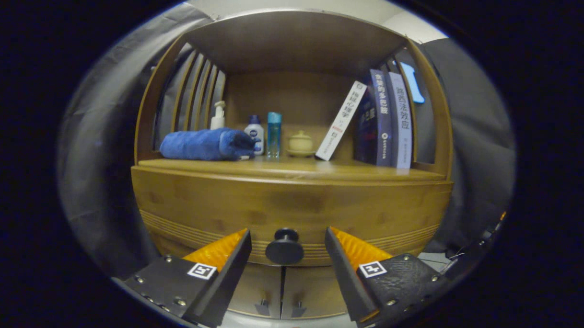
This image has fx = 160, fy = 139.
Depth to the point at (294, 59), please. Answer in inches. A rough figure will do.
16 in.
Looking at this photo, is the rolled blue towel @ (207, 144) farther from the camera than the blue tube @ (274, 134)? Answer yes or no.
No.
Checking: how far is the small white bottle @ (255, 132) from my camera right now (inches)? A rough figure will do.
18 in.
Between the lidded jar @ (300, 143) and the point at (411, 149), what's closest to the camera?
The point at (411, 149).
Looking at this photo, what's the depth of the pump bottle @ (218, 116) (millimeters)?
415 mm.
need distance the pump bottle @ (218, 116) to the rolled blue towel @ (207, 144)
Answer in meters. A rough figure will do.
0.24 m.
